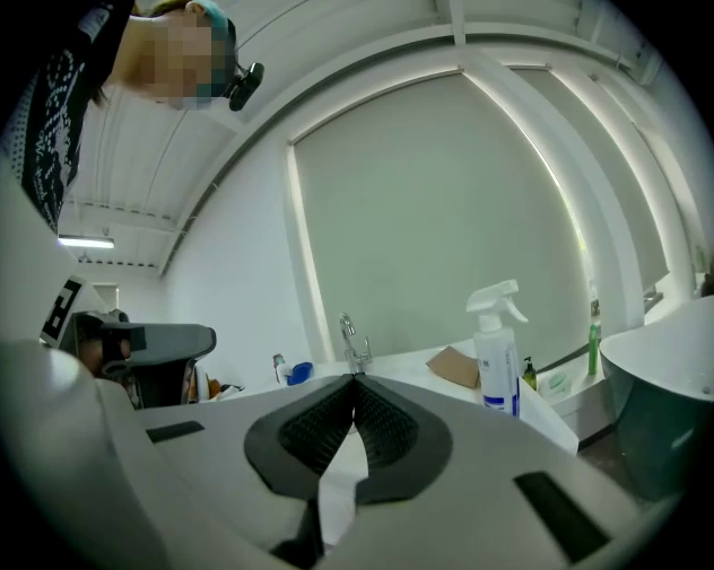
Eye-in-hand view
For my depth test, please say which of the surface at x=451, y=180 and the surface at x=344, y=184 is the farther object. The surface at x=344, y=184 is farther.
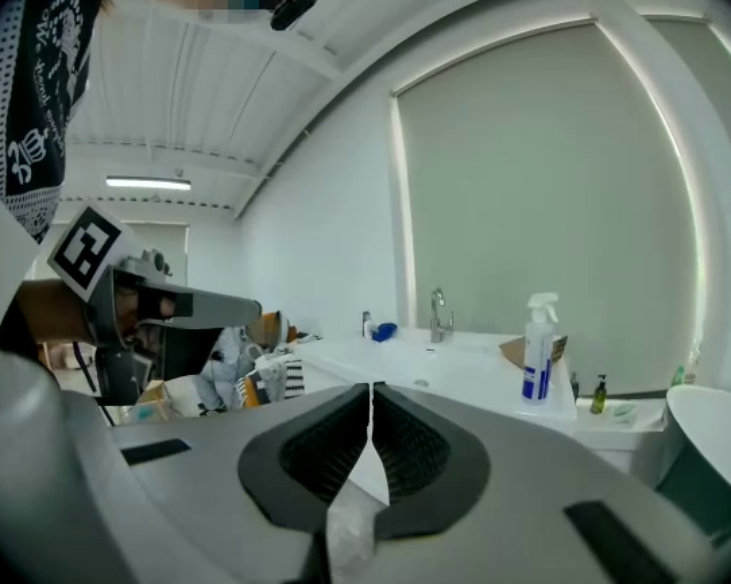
For my depth test, please say which of the surface at x=238, y=290 and the surface at x=250, y=364 is the farther object. The surface at x=238, y=290 is farther.
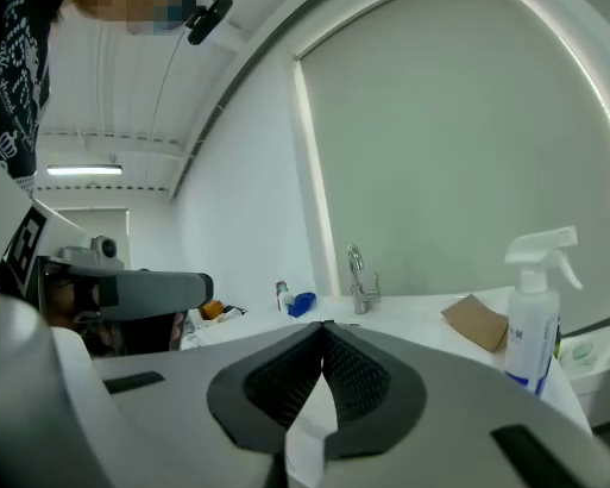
For my depth test, please say which of the surface at x=164, y=161 and the surface at x=446, y=311 is the farther object. The surface at x=164, y=161 is farther.
